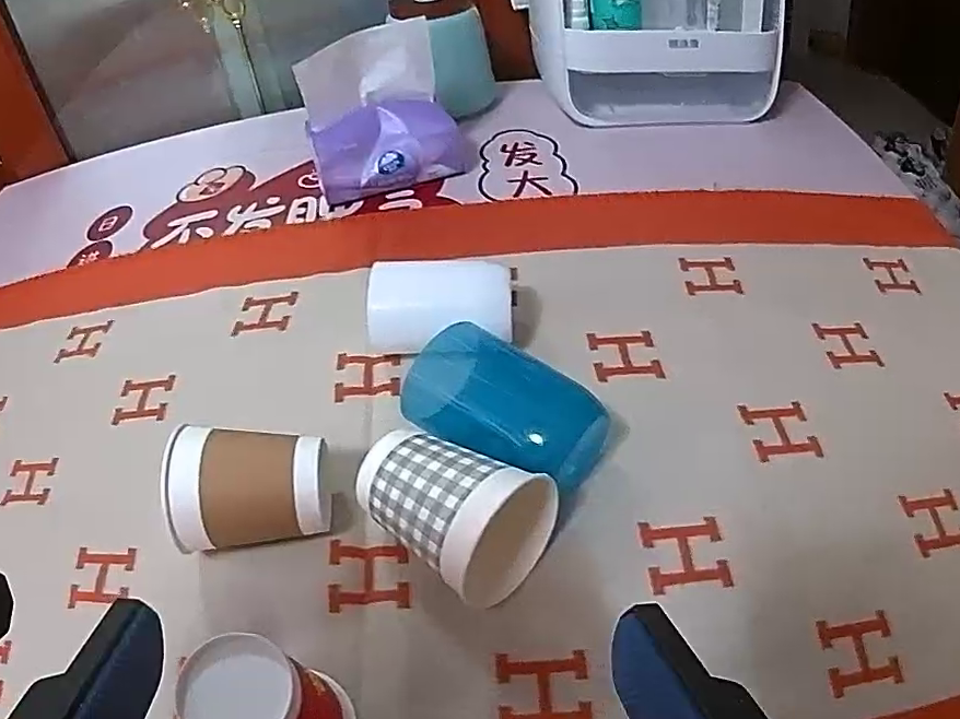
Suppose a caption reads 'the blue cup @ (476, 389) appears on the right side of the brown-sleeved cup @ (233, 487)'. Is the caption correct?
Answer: yes
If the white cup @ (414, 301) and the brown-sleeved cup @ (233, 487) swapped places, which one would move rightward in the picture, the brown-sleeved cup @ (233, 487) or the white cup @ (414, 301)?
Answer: the brown-sleeved cup
